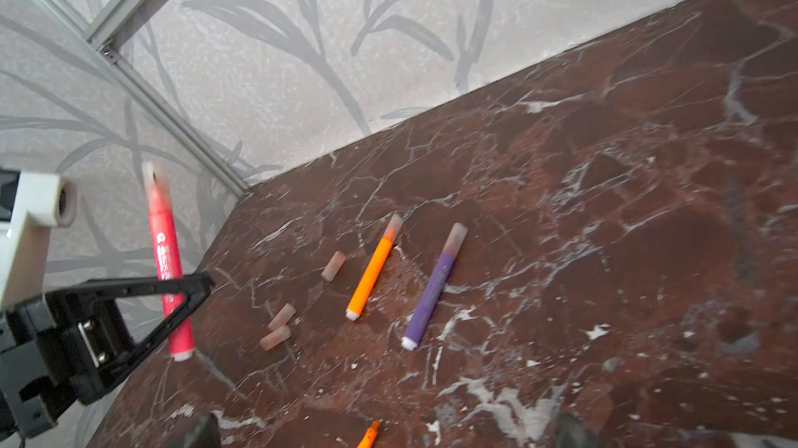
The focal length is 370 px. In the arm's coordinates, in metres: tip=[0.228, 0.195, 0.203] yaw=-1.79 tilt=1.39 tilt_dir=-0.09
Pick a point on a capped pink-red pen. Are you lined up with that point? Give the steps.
Capped pink-red pen: pixel (167, 252)
Going straight down, the gripper lands: below the picture
Error right in the picture: about -0.167 m
Error up in the picture: about 0.147 m
Picture right, in the arm's axes = (cos(yaw), sin(yaw)) = (cos(-1.79), sin(-1.79)) = (-0.217, -0.976)
Picture up, in the arm's axes = (-sin(yaw), cos(yaw)) = (0.976, -0.217)
Move = error right * picture right + error up * picture up = -0.167 * (-0.217, -0.976) + 0.147 * (0.976, -0.217) = (0.180, 0.131) m
Goal = tip + move = (0.228, 0.195) + (0.180, 0.131) = (0.408, 0.326) m
Length of the move = sqrt(0.180^2 + 0.131^2) = 0.223 m
Lined up (within 0.02 m)? 0.223 >= 0.02, so no
